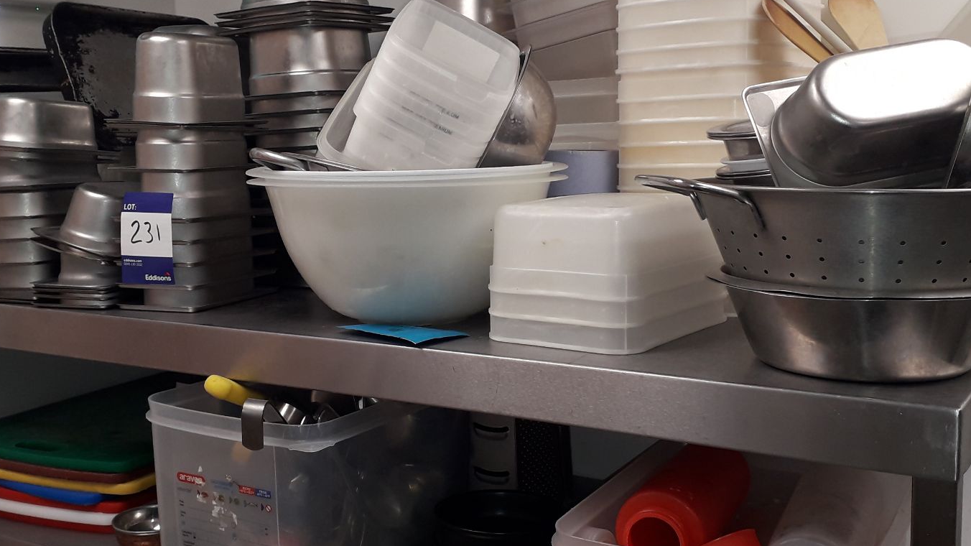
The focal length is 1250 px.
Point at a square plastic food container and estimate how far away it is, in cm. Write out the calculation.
Pixel: (299, 498)
Edge pixels: (161, 507), (462, 485)
Span in pixels = sqrt((462 - 161)**2 + (507 - 485)**2) = 302 px
True span ~ 37.4 cm
Depth = focal length * true span / span in pixels = 1250 * 37.4 / 302 = 154.8 cm
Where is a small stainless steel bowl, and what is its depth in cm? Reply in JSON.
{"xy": [867, 330], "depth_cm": 113.5}
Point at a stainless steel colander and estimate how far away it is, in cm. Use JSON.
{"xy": [873, 232], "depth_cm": 110.0}
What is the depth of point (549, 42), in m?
1.738
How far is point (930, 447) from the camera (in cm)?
109.4
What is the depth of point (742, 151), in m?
1.319
